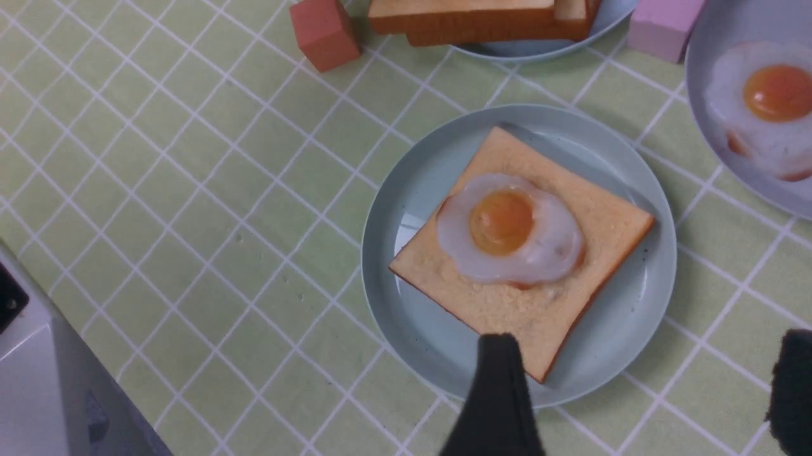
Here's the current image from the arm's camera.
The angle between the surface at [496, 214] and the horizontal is 8°.
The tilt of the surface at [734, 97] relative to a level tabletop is 3°.
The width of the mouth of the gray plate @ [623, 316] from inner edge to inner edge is 17.9 centimetres.
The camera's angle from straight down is 22°.
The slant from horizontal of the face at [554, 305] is 4°.
